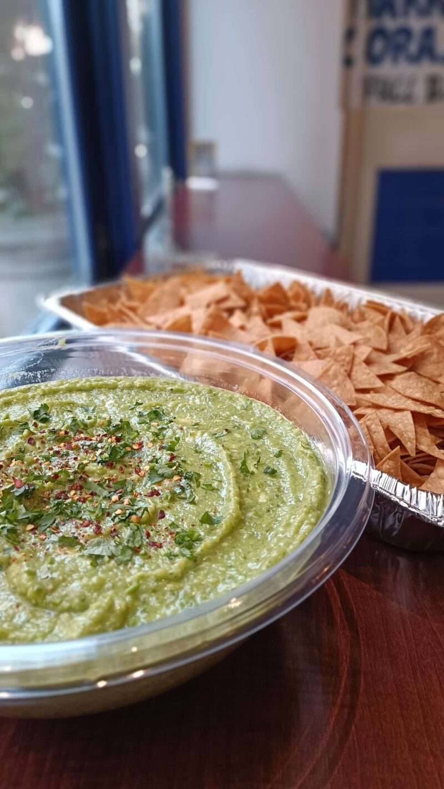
Q1. Range to the tortilla chip at (400,427) (mm)? Roughly is fine.
A1. Approximately 799 millimeters.

